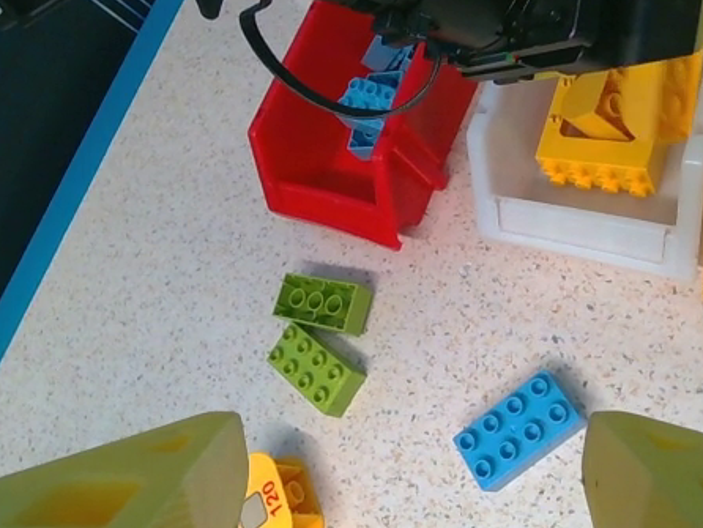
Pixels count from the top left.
The blue brick at column 536, row 418 would end up on which side, left or right, if the picture were turned through 360°?
Answer: Right
If this photo were flipped top to bottom, which half would the blue brick at column 536, row 418 appear in, left or right?
Answer: Right
